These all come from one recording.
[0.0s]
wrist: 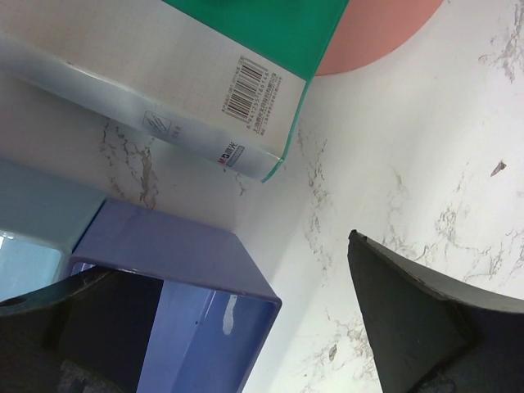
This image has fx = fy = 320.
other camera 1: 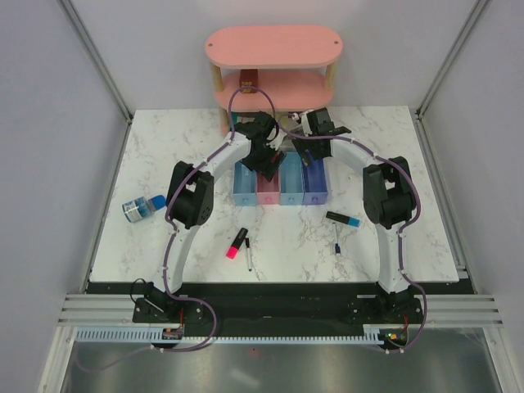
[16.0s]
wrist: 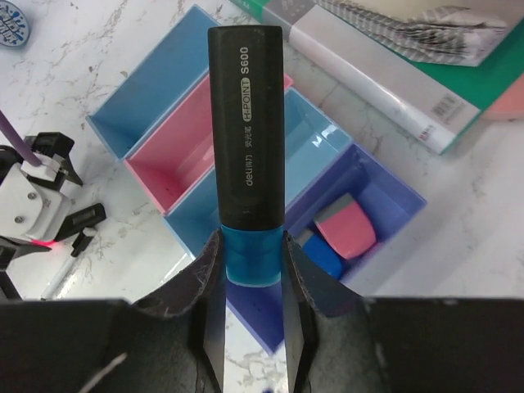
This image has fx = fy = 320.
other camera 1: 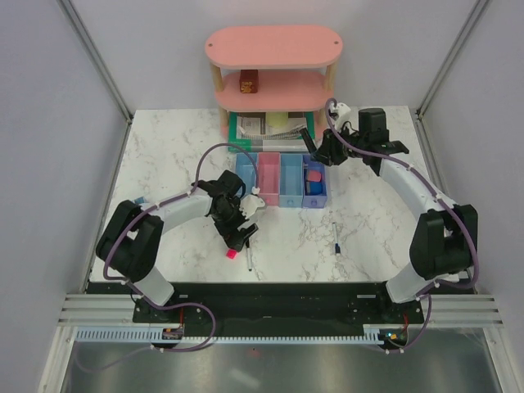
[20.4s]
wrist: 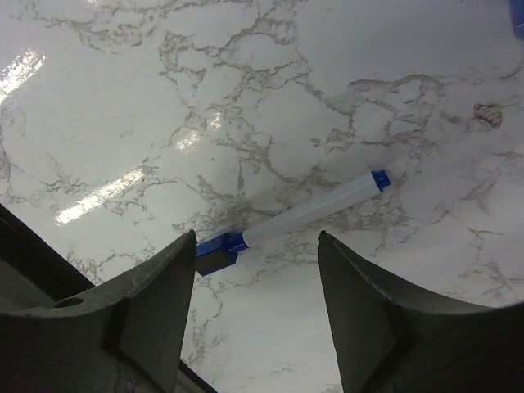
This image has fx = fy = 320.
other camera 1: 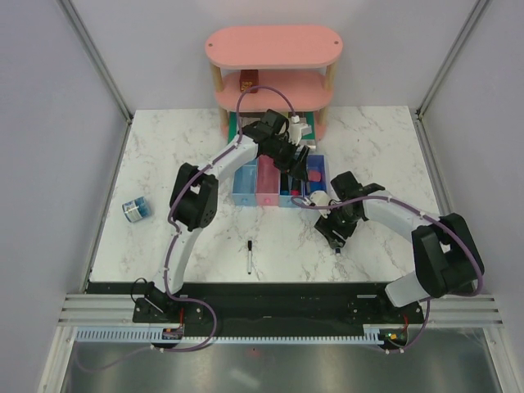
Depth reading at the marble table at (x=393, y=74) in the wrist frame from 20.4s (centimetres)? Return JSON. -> {"answer_cm": 11.5}
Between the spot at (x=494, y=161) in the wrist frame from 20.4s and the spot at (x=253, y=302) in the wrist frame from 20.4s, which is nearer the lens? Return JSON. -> {"answer": "spot at (x=494, y=161) in the wrist frame from 20.4s"}
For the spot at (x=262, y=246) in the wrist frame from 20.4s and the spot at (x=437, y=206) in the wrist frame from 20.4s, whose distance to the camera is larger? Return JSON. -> {"answer": "spot at (x=262, y=246) in the wrist frame from 20.4s"}
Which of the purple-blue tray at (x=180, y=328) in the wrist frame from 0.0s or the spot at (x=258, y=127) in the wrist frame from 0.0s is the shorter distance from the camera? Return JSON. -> {"answer": "spot at (x=258, y=127) in the wrist frame from 0.0s"}
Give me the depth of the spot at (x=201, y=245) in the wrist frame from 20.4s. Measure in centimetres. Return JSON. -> {"answer_cm": 16.8}
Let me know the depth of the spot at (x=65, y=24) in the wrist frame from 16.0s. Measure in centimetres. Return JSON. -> {"answer_cm": 48.0}
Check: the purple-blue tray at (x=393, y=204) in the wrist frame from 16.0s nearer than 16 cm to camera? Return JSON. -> {"answer": false}
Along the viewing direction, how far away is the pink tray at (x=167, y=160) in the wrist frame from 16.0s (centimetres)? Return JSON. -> {"answer_cm": 35.5}
